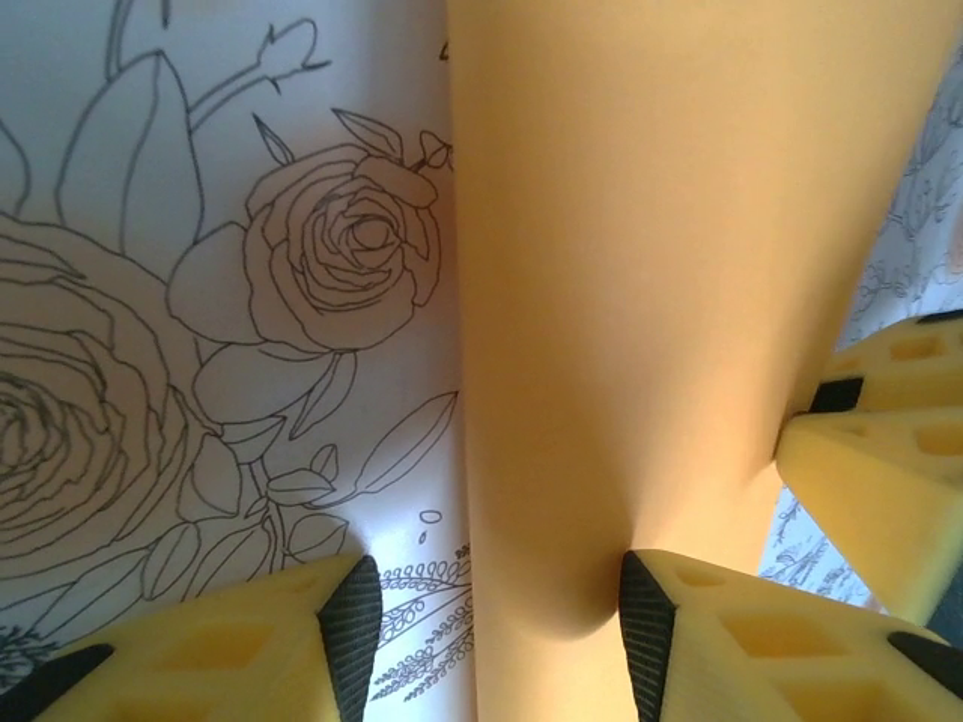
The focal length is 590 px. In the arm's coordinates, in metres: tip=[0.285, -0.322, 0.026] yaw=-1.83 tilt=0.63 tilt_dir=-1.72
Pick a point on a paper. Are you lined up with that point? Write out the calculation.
Paper: at (232, 405)
Spot straight below the gripper: (485, 564)
Gap right in the picture ≈ -0.031 m
Gap up in the picture ≈ 0.036 m
Picture right, in the arm's axes = (cos(yaw), sin(yaw)) = (cos(-1.83), sin(-1.83)) = (-0.256, -0.967)
Picture up, in the arm's axes = (-sin(yaw), cos(yaw)) = (0.967, -0.256)
Move = gap right * picture right + gap up * picture up = -0.031 * (-0.256, -0.967) + 0.036 * (0.967, -0.256) = (0.043, 0.021) m
Goal = tip + move = (0.285, -0.322) + (0.043, 0.021) = (0.328, -0.301) m
Length of the move = sqrt(0.043^2 + 0.021^2) = 0.048 m
Lined up (within 0.02 m)? 0.048 >= 0.02, so no
